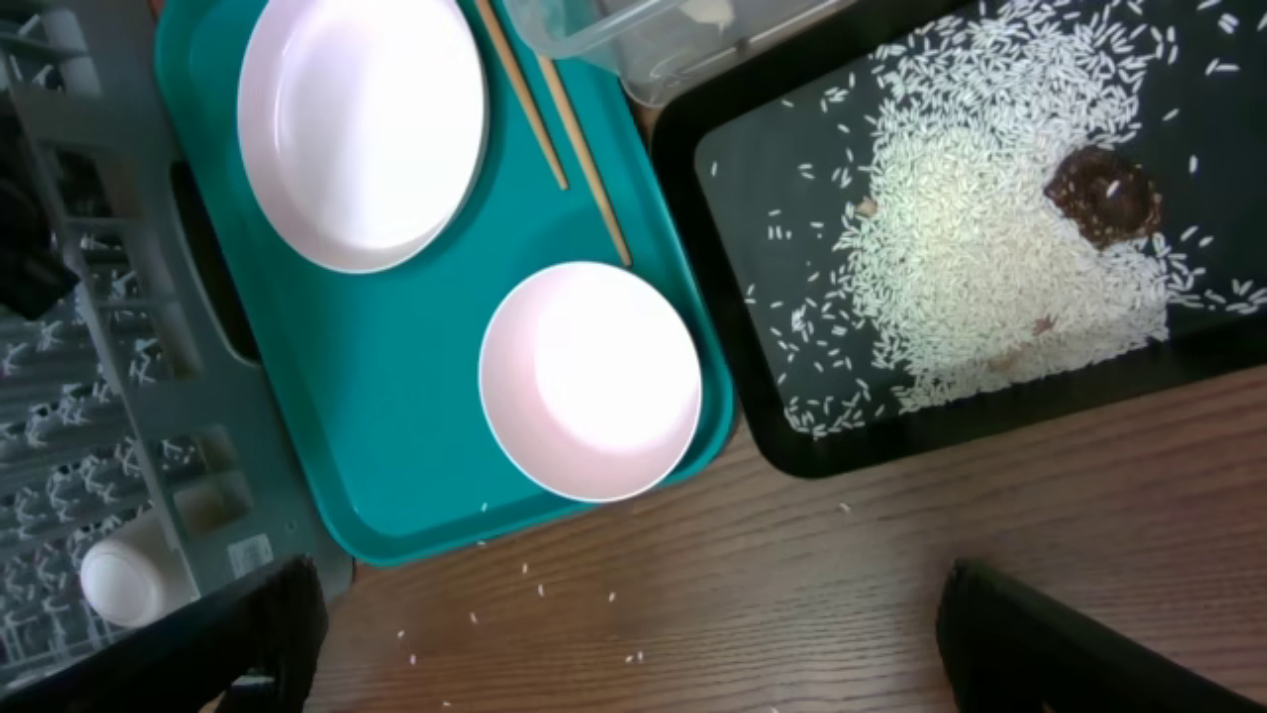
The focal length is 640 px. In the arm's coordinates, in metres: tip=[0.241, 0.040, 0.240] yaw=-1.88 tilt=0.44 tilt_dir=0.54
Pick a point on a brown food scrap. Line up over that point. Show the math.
Brown food scrap: at (1101, 191)
Spot straight below the gripper: (794, 359)
Offset right in the image ≈ 0.123 m
Offset up in the image ≈ 0.079 m
Image right, in the arm's axes = (cos(yaw), sin(yaw)) = (cos(-1.88), sin(-1.88)) = (-0.304, -0.953)
Image up, in the arm's axes = (-sin(yaw), cos(yaw)) = (0.953, -0.304)
Move = offset right · image right + offset up · image up = 0.123 · (-0.304, -0.953) + 0.079 · (0.953, -0.304) = (0.038, -0.141) m
Goal = tip + move = (0.241, 0.040) + (0.038, -0.141) = (0.279, -0.101) m
Length of the move = √(0.038² + (-0.141)²) = 0.146 m
Already lined up (within 0.02 m)? 0.146 ≥ 0.02, so no
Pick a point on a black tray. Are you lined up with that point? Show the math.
Black tray: at (1216, 345)
Spot straight below the gripper: (794, 359)
Offset right in the image ≈ 0.166 m
Offset up in the image ≈ 0.016 m
Image right, in the arm's axes = (cos(yaw), sin(yaw)) = (cos(-1.88), sin(-1.88)) = (-0.304, -0.953)
Image up, in the arm's axes = (-sin(yaw), cos(yaw)) = (0.953, -0.304)
Move = offset right · image right + offset up · image up = 0.166 · (-0.304, -0.953) + 0.016 · (0.953, -0.304) = (-0.035, -0.163) m
Goal = tip + move = (0.241, 0.040) + (-0.035, -0.163) = (0.206, -0.123) m
Length of the move = √((-0.035)² + (-0.163)²) = 0.167 m
Lined up (within 0.02 m)? 0.167 ≥ 0.02, so no
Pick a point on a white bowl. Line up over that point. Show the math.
White bowl: at (590, 383)
Spot straight below the gripper: (794, 359)
Offset right in the image ≈ -0.112 m
Offset up in the image ≈ -0.019 m
Image right, in the arm's axes = (cos(yaw), sin(yaw)) = (cos(-1.88), sin(-1.88)) = (-0.304, -0.953)
Image up, in the arm's axes = (-sin(yaw), cos(yaw)) = (0.953, -0.304)
Move = offset right · image right + offset up · image up = -0.112 · (-0.304, -0.953) + (-0.019) · (0.953, -0.304) = (0.016, 0.113) m
Goal = tip + move = (0.241, 0.040) + (0.016, 0.113) = (0.257, 0.153) m
Length of the move = √(0.016² + 0.113²) = 0.114 m
Already lined up (within 0.02 m)? 0.114 ≥ 0.02, so no
